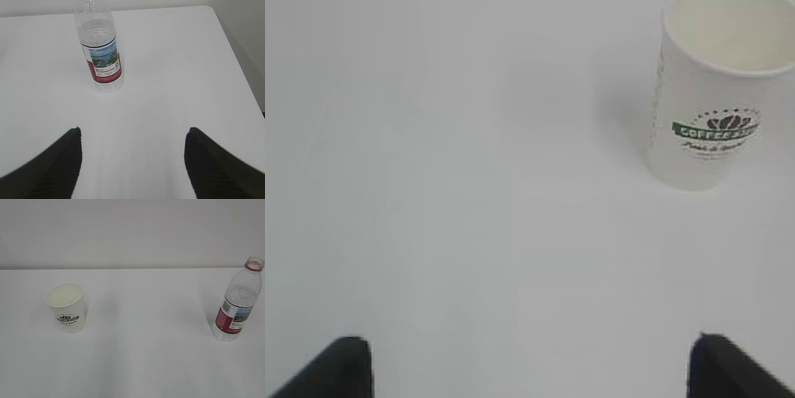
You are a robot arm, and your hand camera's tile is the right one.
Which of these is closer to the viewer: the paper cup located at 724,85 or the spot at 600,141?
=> The paper cup located at 724,85
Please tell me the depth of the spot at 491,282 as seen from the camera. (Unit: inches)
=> 16.3 in
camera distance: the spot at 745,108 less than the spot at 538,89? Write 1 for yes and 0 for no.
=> 1
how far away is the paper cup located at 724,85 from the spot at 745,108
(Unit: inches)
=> 1.1 in
